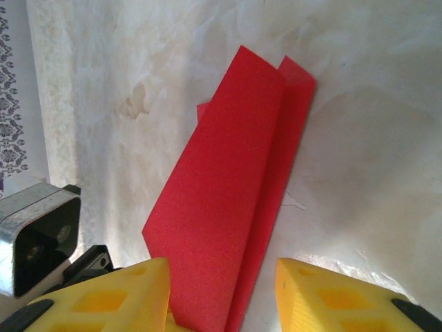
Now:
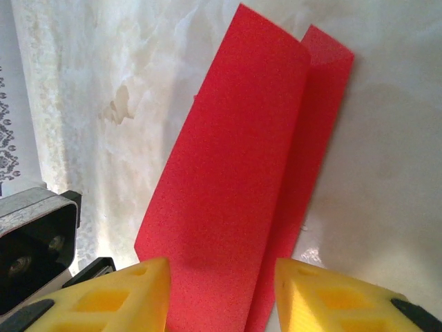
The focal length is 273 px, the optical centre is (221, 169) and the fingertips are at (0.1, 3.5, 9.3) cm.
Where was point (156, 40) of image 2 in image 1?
[174, 43]
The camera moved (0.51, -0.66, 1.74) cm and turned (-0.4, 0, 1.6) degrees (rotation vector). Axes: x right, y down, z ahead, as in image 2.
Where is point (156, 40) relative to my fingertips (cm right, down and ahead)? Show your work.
In image 1: (174, 43)
Lens distortion: small
Corrected for the turn = (174, 43) rotated by (0.4, 0, -1.6) degrees = (170, 42)
Disparity in x = 170 - 156 = 14 px
Pixels from centre = 170 - 221 = -51 px
Depth = (focal length * move right - pixels from centre * move ahead) / disparity = (273 * 0.51 - (-51) * 1.74) / 14 = (139.23 - (-88.74)) / 14 = 227.97 / 14 = 16.3 cm
Right of the camera = (x - centre x) * depth / focal length = (156 - 221) * 16.3 / 273 = -3.9 cm
Down from the camera = (y - centre y) * depth / focal length = (40 - 169) * 16.3 / 273 = -7.7 cm
Offset = (right, down, depth) - fingertips = (-3.9, -7.7, 16.3) - (0.1, 3.5, 9.3) = (-4.0, -11.2, 7.0) cm
Would closing now pinch that exact spot? no
